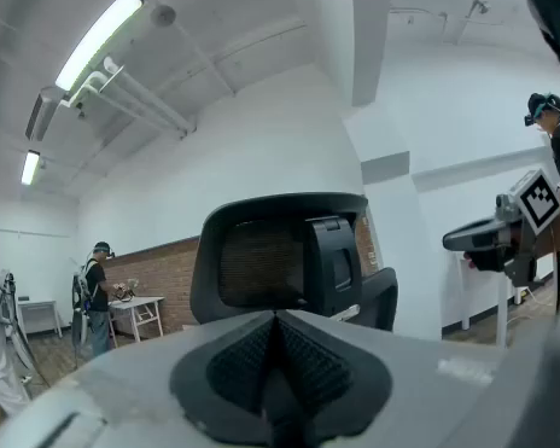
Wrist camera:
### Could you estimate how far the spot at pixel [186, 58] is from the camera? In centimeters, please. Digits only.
132.8

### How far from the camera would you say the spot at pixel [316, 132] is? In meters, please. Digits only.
1.569

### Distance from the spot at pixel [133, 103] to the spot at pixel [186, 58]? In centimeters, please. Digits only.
72.5

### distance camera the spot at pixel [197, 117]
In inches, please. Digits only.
78.1

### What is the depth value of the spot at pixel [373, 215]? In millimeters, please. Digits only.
1325

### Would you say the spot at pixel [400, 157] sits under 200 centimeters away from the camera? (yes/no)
yes

